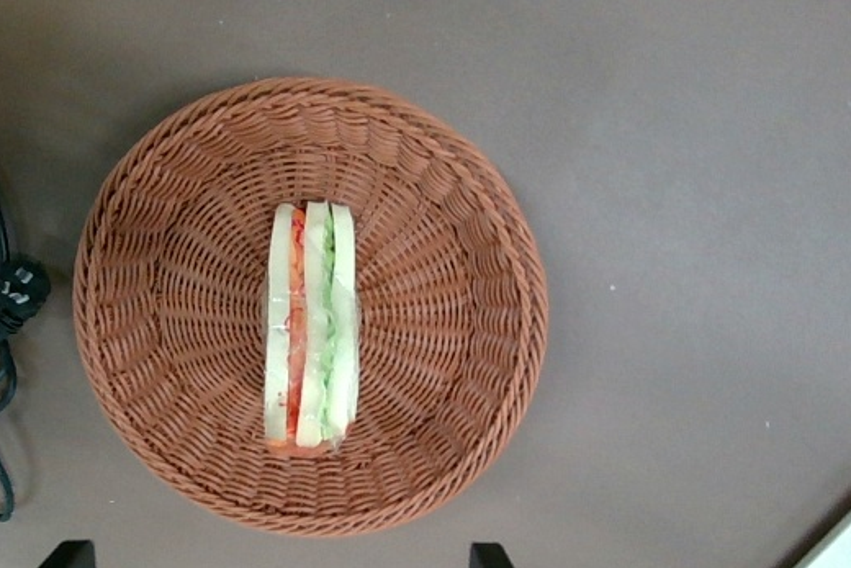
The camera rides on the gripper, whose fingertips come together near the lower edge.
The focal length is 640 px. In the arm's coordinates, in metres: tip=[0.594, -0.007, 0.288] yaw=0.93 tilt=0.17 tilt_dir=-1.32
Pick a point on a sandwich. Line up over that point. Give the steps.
Sandwich: pixel (313, 326)
Spot straight below the gripper: (349, 334)
Error right in the image ~ -0.021 m
Error up in the image ~ 0.004 m
Image right, in the arm's axes = (cos(yaw), sin(yaw)) = (cos(0.93), sin(0.93)) = (0.598, 0.802)
Image up, in the arm's axes = (-sin(yaw), cos(yaw)) = (-0.802, 0.598)
Move = error right * image right + error up * image up = -0.021 * (0.598, 0.802) + 0.004 * (-0.802, 0.598) = (-0.016, -0.014) m
Goal = tip + move = (0.594, -0.007) + (-0.016, -0.014) = (0.578, -0.021) m
Length of the move = sqrt((-0.016)**2 + (-0.014)**2) = 0.021 m
Lined up before moving (within 0.02 m)? 0.021 >= 0.02, so no
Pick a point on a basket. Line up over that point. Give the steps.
Basket: pixel (462, 225)
Spot straight below the gripper: (349, 334)
Error right in the image ~ 0.065 m
Error up in the image ~ 0.053 m
Image right, in the arm's axes = (cos(yaw), sin(yaw)) = (cos(0.93), sin(0.93)) = (0.598, 0.802)
Image up, in the arm's axes = (-sin(yaw), cos(yaw)) = (-0.802, 0.598)
Move = error right * image right + error up * image up = 0.065 * (0.598, 0.802) + 0.053 * (-0.802, 0.598) = (-0.004, 0.084) m
Goal = tip + move = (0.594, -0.007) + (-0.004, 0.084) = (0.590, 0.077) m
Length of the move = sqrt((-0.004)**2 + 0.084**2) = 0.084 m
Lined up before moving (within 0.02 m)? 0.084 >= 0.02, so no
